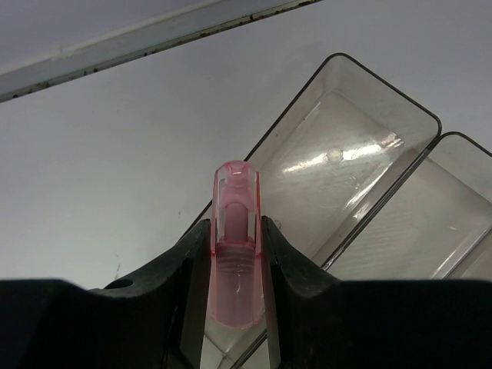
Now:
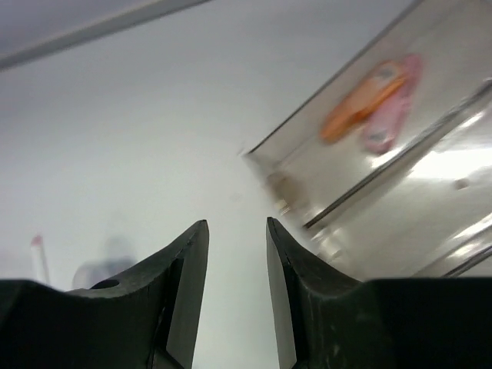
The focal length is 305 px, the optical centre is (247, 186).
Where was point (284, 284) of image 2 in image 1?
on the gripper
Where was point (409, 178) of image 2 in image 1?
hidden
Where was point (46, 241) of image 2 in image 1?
out of view
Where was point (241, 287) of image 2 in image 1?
out of view
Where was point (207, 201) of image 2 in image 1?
hidden
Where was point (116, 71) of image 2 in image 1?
out of view
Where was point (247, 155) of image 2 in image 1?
hidden
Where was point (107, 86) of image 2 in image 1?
out of view
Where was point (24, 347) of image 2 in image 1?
on the gripper
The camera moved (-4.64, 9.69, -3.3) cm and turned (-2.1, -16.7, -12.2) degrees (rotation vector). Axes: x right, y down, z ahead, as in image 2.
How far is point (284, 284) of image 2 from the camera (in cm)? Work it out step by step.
Match in image 1: it moves with the camera, so can't triangulate
Depth by eye ≈ 7.7 cm
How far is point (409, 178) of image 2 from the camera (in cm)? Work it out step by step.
Match in image 1: hidden, so can't triangulate
Depth by eye ≈ 25.5 cm
